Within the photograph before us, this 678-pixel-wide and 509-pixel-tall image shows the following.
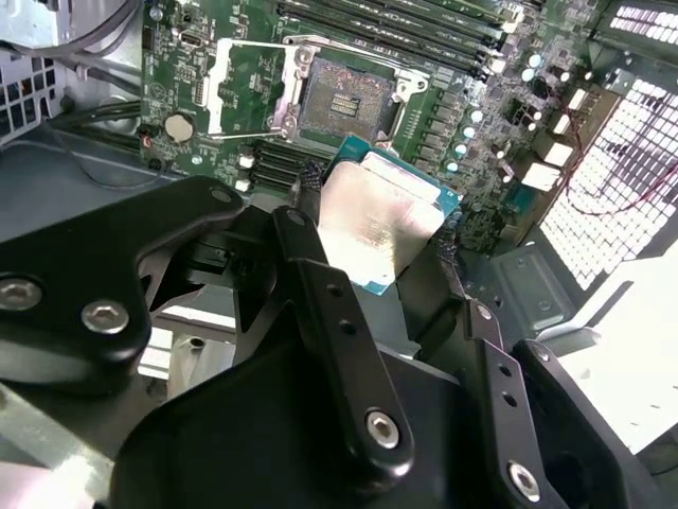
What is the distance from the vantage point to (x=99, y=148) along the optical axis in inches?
13.06

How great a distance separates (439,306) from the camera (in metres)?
0.128

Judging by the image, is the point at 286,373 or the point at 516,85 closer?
the point at 286,373

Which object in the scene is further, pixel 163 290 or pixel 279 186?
pixel 279 186

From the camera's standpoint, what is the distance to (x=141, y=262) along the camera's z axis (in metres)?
0.076

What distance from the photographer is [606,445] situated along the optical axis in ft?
0.278

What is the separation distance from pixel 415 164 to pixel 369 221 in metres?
0.190

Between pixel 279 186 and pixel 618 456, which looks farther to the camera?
pixel 279 186

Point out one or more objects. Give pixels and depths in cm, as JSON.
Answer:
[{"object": "cpu", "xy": [382, 228], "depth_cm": 14.6}]

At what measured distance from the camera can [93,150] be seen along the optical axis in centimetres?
32.9

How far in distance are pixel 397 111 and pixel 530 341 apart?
0.740 ft

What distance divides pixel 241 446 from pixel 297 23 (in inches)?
10.91

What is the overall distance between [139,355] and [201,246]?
0.136ft

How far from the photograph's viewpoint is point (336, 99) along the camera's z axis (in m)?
0.297

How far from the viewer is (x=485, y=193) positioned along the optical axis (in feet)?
1.116

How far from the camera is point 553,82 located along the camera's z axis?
0.288 metres

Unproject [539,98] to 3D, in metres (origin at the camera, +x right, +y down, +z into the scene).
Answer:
(0.141, -0.108, 0.291)

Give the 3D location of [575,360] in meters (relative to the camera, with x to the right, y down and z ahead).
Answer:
(0.137, 0.062, 0.239)
